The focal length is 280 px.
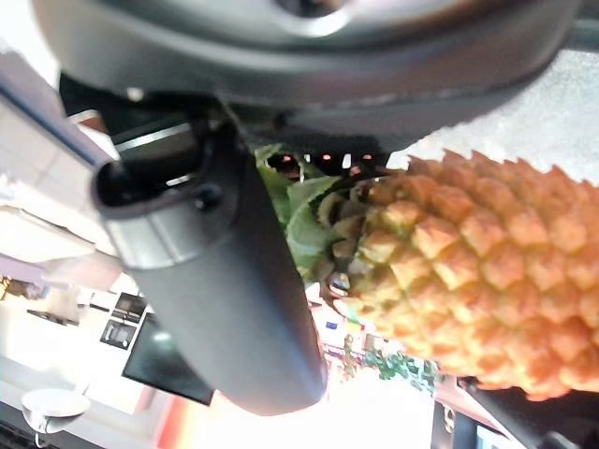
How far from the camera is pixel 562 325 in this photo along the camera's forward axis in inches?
4.69

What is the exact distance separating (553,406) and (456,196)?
0.152 m

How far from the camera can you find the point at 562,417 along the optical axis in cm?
15.8

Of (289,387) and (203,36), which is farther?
(289,387)

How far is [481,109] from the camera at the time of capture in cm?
5.9

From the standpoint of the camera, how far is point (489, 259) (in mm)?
117

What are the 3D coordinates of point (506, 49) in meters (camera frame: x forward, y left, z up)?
(0.043, -0.033, 0.028)

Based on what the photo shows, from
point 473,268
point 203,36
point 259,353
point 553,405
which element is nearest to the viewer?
point 203,36

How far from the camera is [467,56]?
43 millimetres

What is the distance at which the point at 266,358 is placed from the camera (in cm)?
7.5

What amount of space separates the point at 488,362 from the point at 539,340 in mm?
23

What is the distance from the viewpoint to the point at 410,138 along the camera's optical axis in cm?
7.2

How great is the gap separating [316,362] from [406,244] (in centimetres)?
6.4

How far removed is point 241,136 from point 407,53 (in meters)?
0.035

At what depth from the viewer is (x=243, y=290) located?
2.43 inches

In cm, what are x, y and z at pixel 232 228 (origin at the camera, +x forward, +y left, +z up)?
(5.6, 1.3, 0.1)

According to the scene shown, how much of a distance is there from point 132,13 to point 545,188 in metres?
0.158

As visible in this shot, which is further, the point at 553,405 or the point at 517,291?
the point at 553,405

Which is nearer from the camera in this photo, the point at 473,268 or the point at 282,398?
the point at 282,398

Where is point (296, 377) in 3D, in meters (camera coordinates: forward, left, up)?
(0.084, 0.000, -0.043)

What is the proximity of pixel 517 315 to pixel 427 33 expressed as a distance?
0.124 m

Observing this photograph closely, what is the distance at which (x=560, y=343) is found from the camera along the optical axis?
0.119 meters

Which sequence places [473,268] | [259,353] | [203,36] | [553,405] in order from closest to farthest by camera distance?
1. [203,36]
2. [259,353]
3. [473,268]
4. [553,405]
